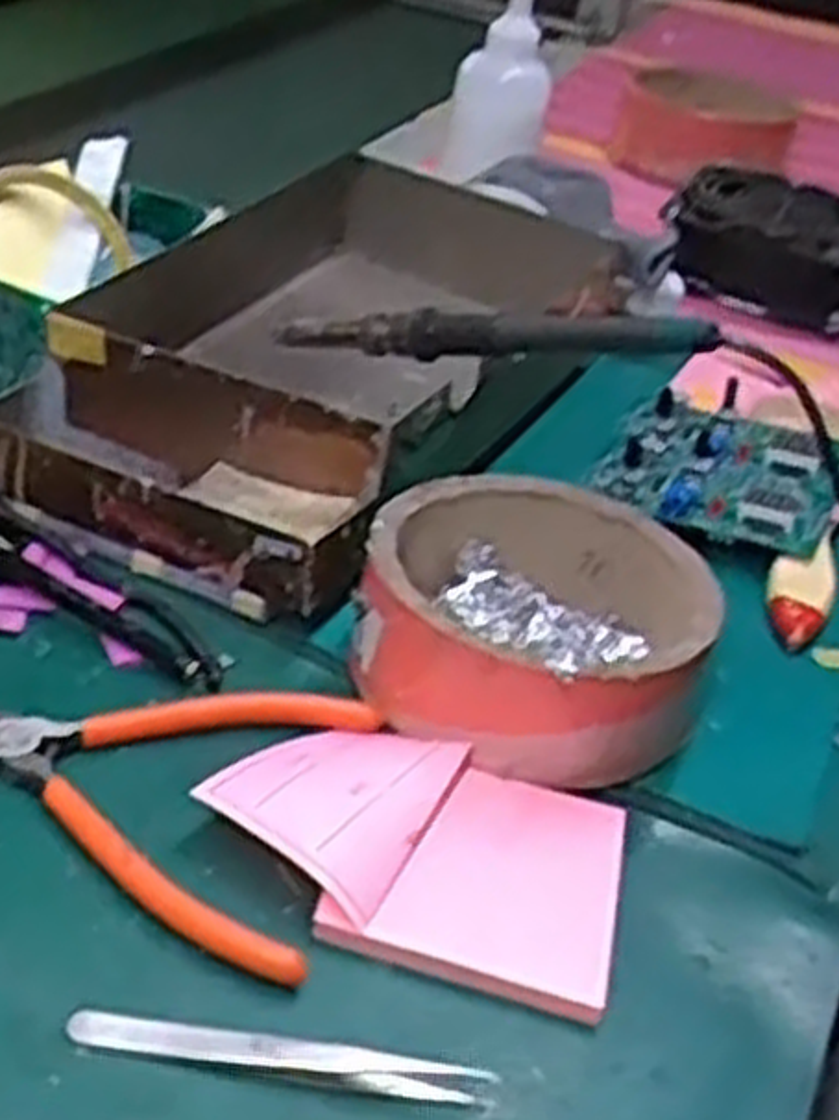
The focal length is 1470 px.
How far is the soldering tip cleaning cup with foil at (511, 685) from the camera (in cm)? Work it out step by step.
Edge pixels: (355, 632), (720, 632)
Actual span across the view ≈ 13.3 cm
Span in pixels = 720 - 355 = 365 px
Depth = focal length · actual span / span in pixels = 1470 · 13.3 / 365 = 53.6 cm
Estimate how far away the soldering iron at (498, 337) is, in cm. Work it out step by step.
Edge pixels: (275, 335), (721, 335)
Actual span across the view ≈ 18.4 cm
Span in pixels = 721 - 275 = 446 px
Depth = focal length · actual span / span in pixels = 1470 · 18.4 / 446 = 60.6 cm
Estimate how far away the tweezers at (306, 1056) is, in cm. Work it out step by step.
Edge pixels: (66, 1022), (488, 1092)
Actual span across the view ≈ 11.6 cm
Span in pixels = √((488 - 66)² + (1092 - 1022)²) = 428 px
Depth = focal length · actual span / span in pixels = 1470 · 11.6 / 428 = 39.8 cm
